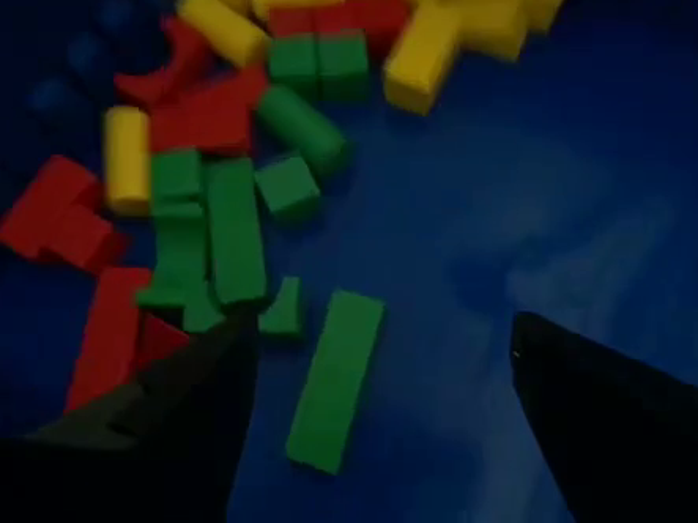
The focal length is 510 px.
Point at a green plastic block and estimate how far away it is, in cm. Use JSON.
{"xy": [328, 402], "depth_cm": 26.5}
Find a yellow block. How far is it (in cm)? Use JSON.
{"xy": [419, 65], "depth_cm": 31.2}
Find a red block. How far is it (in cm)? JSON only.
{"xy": [65, 186], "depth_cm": 30.5}
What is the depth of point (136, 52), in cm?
32.4
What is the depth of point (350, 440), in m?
0.270
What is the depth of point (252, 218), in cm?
30.2
